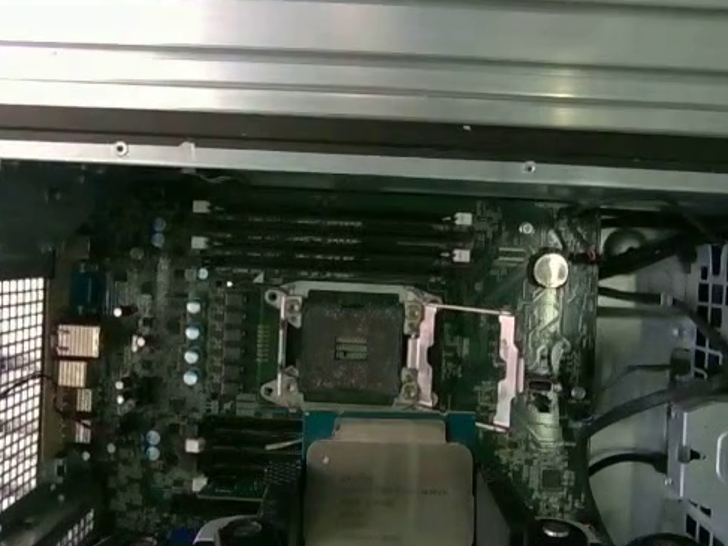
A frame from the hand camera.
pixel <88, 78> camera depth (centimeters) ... 36.3
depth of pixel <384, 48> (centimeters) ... 36.4
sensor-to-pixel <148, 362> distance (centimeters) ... 34.7
